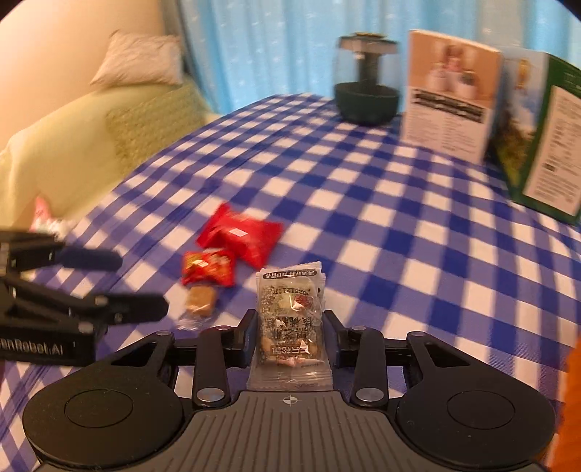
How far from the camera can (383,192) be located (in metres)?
0.281

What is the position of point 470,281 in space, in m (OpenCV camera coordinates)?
(0.152, 0.026, 0.191)

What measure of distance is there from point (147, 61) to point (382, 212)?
1267 mm

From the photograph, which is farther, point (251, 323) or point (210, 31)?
point (210, 31)

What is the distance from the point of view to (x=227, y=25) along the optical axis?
0.820 meters

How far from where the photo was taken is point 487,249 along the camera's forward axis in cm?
21.1

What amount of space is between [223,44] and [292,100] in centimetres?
70.7

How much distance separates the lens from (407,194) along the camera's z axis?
0.276 meters

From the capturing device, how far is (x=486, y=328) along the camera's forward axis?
0.162m

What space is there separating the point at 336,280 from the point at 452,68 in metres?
0.333

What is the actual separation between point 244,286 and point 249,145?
25.4 cm

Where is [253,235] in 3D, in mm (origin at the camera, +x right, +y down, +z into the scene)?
(-29, -12, 221)

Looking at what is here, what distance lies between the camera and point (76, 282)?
22.6 centimetres

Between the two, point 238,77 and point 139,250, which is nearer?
point 139,250

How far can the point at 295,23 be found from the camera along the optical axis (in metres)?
0.650

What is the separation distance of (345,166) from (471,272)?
0.196 metres

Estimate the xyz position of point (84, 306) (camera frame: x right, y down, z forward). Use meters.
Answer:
(-0.094, 0.025, 0.097)

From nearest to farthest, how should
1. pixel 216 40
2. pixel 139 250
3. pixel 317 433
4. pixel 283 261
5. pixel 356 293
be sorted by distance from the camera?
pixel 317 433 < pixel 356 293 < pixel 283 261 < pixel 139 250 < pixel 216 40

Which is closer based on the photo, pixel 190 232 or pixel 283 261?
pixel 283 261

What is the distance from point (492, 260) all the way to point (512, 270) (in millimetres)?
25

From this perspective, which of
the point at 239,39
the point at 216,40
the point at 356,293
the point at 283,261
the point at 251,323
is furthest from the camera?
the point at 216,40

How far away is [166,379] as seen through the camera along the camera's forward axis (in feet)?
0.222

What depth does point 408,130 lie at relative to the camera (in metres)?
0.363
